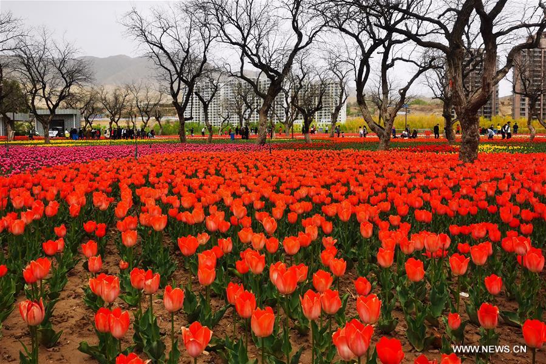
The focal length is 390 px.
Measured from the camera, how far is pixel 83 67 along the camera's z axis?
37.0 m

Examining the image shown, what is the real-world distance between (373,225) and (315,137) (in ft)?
151

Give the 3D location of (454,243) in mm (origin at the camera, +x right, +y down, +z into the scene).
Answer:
(1705, 579, 3672)

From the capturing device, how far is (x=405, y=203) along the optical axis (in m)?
4.45

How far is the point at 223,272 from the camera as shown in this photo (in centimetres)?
307

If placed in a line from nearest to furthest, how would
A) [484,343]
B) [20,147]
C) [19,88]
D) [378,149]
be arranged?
[484,343] → [378,149] → [20,147] → [19,88]

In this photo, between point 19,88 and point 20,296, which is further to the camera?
point 19,88

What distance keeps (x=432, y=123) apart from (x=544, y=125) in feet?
142

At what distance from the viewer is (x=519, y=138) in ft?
113

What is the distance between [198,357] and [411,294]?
1.50 m

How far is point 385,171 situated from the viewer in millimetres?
6844

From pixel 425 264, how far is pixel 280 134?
61.2 metres

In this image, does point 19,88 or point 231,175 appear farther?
point 19,88

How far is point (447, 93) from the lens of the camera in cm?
2716

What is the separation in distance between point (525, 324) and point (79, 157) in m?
13.7

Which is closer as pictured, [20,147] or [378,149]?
[378,149]

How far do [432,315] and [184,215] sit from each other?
2124 millimetres

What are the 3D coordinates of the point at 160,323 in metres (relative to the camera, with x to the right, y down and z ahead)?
(-0.77, 0.97, 2.67)

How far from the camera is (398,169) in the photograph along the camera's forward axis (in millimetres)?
7938

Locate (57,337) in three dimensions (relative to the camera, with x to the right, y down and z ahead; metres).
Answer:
(-1.27, 0.92, 2.31)

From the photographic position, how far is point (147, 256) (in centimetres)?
356

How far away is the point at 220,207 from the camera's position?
5172 millimetres

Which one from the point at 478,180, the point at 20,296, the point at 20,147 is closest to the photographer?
the point at 20,296
